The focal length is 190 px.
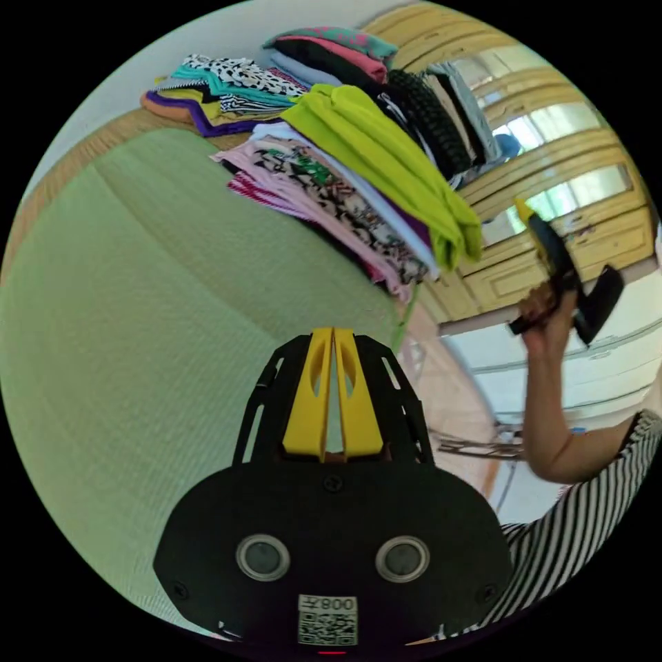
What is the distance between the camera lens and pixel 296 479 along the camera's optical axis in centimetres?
4.8

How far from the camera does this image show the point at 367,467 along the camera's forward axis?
0.051 meters

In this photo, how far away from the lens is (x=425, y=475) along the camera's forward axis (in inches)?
1.88

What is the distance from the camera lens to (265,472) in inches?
1.94

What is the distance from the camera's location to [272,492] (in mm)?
44

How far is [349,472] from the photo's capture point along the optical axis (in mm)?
50

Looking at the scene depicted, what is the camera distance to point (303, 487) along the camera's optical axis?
0.046 m

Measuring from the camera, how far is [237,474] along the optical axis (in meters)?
0.047

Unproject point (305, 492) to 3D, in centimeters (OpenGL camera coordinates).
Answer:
(-0.8, -4.4, -4.5)

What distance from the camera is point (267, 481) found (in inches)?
1.84
